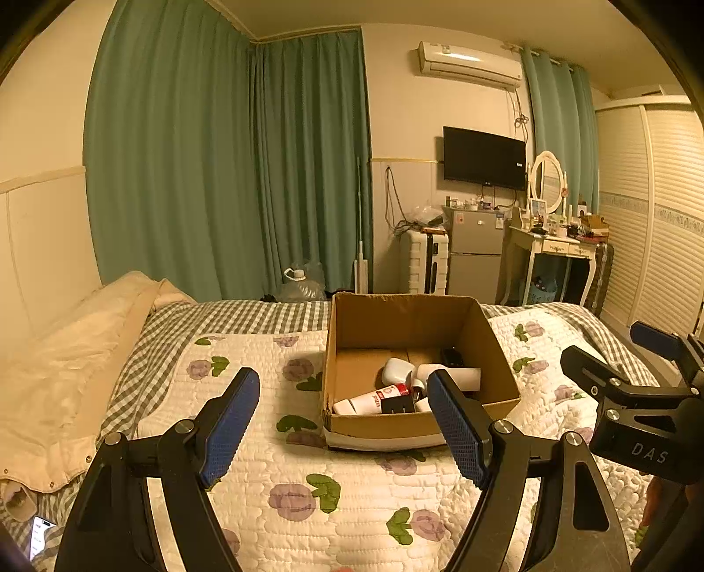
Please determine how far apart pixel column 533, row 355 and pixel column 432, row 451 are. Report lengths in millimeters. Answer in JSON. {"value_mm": 262}
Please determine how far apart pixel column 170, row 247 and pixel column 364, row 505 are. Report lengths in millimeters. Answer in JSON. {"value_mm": 1305}
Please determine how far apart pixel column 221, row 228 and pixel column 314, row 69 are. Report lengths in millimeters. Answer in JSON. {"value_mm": 1534}
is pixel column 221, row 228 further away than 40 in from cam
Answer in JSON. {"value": true}
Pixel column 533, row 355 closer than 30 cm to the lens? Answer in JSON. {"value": false}
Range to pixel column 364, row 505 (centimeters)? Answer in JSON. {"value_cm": 21}
